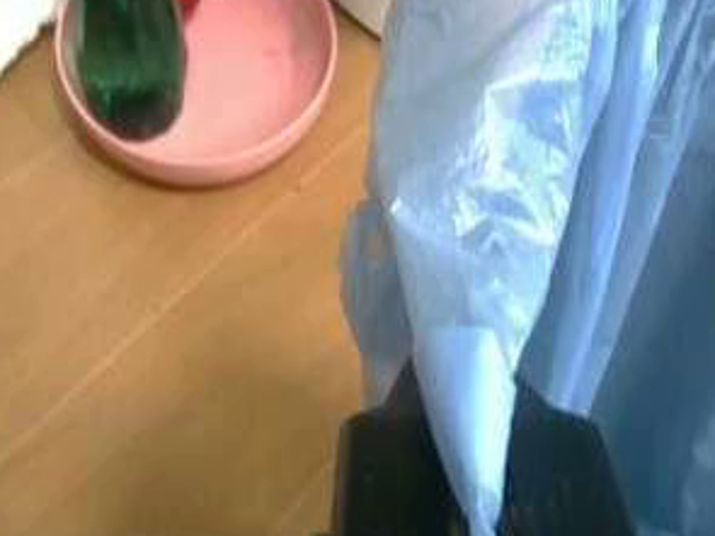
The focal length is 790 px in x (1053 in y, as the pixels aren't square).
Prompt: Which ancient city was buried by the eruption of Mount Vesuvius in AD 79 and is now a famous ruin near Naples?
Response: Pompeii

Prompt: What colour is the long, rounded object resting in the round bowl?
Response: The object in the bowl is dark green.

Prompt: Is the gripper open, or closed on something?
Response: Closed on something

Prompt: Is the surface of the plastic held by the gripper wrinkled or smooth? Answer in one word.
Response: Wrinkled

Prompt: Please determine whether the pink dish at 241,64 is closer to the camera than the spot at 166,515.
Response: nope

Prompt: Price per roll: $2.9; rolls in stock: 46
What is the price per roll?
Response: The price per roll is $2.9.

